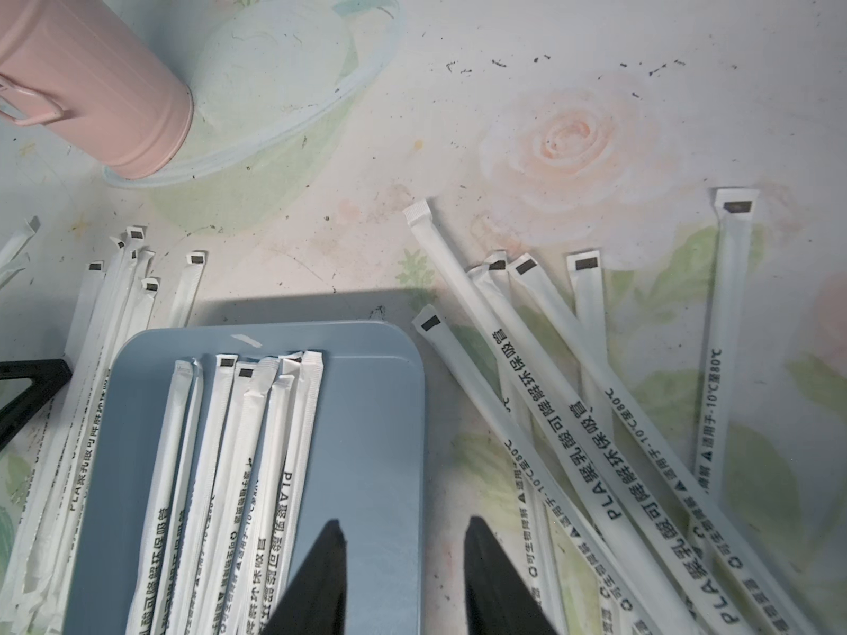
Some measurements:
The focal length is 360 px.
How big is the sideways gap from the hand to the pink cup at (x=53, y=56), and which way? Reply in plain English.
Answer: The left/right displacement of the pink cup at (x=53, y=56) relative to the tool tip is 21 centimeters to the left.
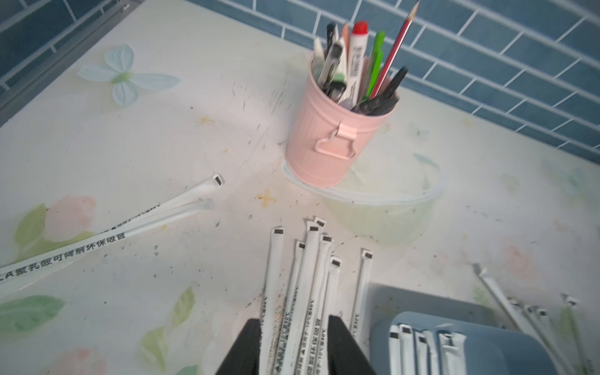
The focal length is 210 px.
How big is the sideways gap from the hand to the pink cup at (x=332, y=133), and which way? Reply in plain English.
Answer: The left/right displacement of the pink cup at (x=332, y=133) relative to the tool tip is 4 centimeters to the right.
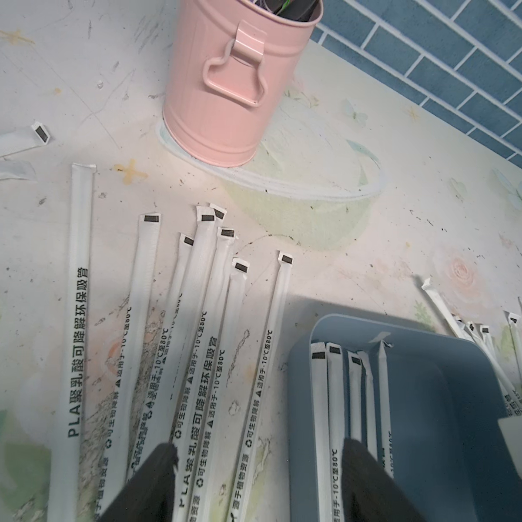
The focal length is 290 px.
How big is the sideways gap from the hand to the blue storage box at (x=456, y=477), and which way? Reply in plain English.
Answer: The left/right displacement of the blue storage box at (x=456, y=477) relative to the tool tip is 17 centimeters to the right.
